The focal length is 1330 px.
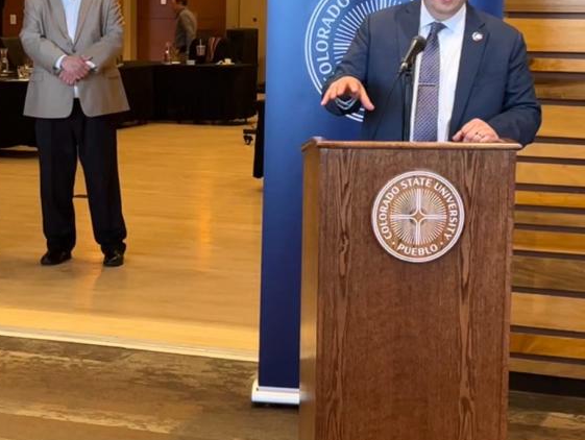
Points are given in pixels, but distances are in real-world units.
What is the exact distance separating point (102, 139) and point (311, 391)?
3.57 metres

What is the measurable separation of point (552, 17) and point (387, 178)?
1743mm

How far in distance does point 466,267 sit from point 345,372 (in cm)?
38

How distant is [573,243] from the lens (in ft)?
15.3

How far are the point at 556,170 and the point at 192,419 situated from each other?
1517 mm

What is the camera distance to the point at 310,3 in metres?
4.25

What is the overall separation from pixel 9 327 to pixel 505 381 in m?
2.85

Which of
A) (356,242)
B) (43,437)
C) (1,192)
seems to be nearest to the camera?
(356,242)

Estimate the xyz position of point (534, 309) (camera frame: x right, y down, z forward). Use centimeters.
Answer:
(85, 31, 471)

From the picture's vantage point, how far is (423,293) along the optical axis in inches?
123

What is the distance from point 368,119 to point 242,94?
11502 millimetres

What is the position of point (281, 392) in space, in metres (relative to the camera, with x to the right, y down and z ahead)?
(-0.04, 0.58, 4.47)

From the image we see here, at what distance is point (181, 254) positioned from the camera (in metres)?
7.15

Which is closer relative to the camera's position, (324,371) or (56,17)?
(324,371)

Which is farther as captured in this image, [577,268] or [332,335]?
[577,268]

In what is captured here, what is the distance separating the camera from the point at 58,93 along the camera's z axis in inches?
255

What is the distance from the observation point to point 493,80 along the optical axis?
3.66 meters

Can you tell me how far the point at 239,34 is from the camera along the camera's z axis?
17127mm

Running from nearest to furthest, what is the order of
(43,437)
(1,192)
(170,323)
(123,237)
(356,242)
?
(356,242) → (43,437) → (170,323) → (123,237) → (1,192)

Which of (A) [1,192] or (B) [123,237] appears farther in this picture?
(A) [1,192]

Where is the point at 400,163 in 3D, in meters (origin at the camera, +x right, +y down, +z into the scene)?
(0.25, -0.13, 3.08)

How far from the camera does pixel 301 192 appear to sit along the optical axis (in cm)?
438

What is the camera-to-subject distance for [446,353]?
10.3ft
